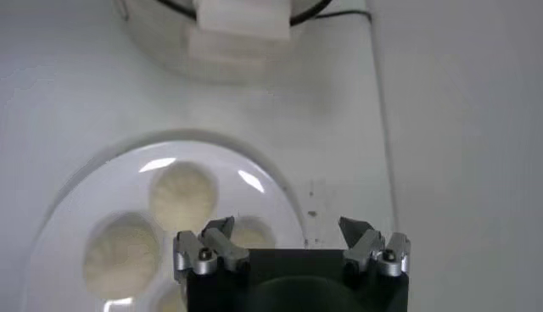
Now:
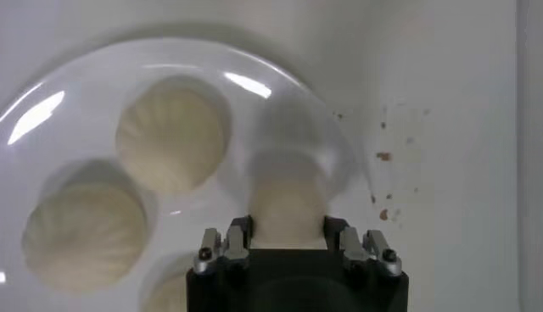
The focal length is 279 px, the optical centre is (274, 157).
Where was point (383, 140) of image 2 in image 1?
[311, 203]
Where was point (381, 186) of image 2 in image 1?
[311, 234]
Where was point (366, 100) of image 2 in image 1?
[299, 176]
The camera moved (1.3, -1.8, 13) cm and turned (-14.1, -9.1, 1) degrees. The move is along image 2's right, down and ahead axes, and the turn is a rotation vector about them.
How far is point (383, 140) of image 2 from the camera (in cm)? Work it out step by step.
Match in image 1: (311, 203)
Lens distortion: small
With the camera's turn undone = (311, 203) rotated by (14.1, 9.1, -1) degrees = (357, 133)
Shift in x = 357 - 383 = -26 px
Pixels from centre = 357 - 274 = 83 px
Depth = (focal length * move right - pixels from centre * move ahead) / shift = (279 * 1.3 - 83 * 13) / (-26) = (362.7 - 1079) / (-26) = -716.3 / (-26) = 27.5 cm
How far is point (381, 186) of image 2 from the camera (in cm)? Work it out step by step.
Match in image 1: (311, 234)
Lens distortion: small
With the camera's turn undone = (311, 234) rotated by (14.1, 9.1, -1) degrees = (356, 164)
Shift in x = 356 - 381 = -25 px
Pixels from centre = 356 - 274 = 82 px
Depth = (focal length * move right - pixels from centre * move ahead) / shift = (279 * 1.3 - 82 * 13) / (-25) = (362.7 - 1066) / (-25) = -703.3 / (-25) = 28.1 cm
